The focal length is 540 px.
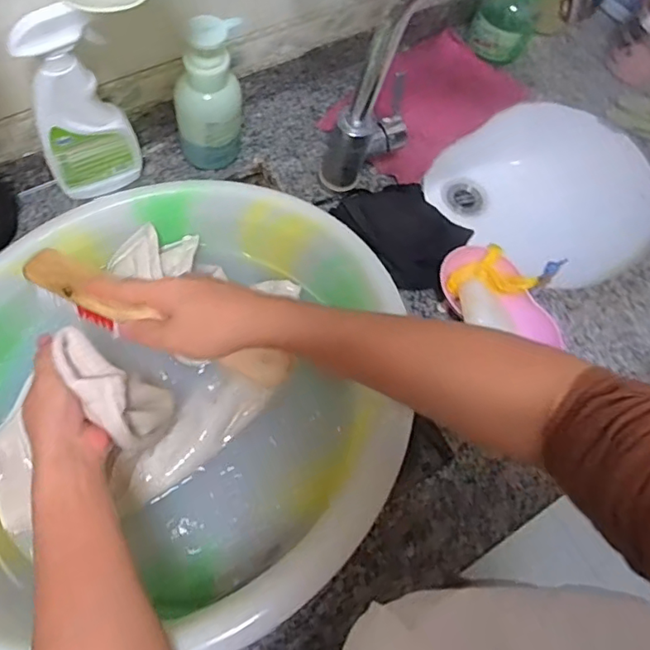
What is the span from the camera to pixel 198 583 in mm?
559

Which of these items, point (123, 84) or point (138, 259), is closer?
point (123, 84)

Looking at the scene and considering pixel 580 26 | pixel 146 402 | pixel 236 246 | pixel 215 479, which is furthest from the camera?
pixel 580 26

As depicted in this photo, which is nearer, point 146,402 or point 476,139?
point 146,402

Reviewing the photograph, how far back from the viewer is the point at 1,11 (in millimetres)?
385

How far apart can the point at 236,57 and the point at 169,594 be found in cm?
56.9

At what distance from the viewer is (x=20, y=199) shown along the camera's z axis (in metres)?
0.584

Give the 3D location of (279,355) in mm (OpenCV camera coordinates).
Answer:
(-36, 18, 405)

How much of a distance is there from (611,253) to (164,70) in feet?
2.334

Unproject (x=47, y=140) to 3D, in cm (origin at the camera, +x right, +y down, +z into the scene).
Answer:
(-28.4, -18.7, 49.0)

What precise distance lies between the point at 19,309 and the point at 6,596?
272mm

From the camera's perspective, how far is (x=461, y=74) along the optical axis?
0.763m

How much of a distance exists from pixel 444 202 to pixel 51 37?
25.86 inches

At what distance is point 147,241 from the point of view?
606 millimetres

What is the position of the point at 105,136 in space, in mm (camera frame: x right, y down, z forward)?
(-237, -203, 524)

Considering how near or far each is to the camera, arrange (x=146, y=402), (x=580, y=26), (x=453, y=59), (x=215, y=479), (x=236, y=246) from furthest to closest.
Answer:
(x=580, y=26), (x=453, y=59), (x=236, y=246), (x=215, y=479), (x=146, y=402)

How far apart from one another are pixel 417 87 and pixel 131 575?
2.191ft

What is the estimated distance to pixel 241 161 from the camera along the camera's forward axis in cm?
65.4

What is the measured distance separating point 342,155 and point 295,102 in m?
0.170

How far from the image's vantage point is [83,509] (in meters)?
0.386

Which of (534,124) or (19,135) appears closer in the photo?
(19,135)

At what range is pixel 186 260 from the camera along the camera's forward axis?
61.0cm

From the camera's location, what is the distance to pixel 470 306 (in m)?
0.576
